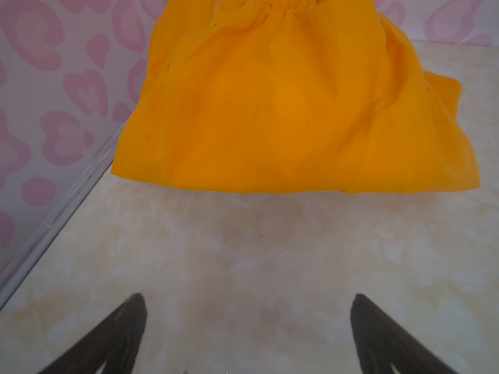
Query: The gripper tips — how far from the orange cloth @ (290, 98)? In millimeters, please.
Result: 143 mm
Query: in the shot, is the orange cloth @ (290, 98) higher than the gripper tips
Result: yes
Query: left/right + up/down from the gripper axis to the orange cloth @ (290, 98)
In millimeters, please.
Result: 36 mm to the right, 72 mm up
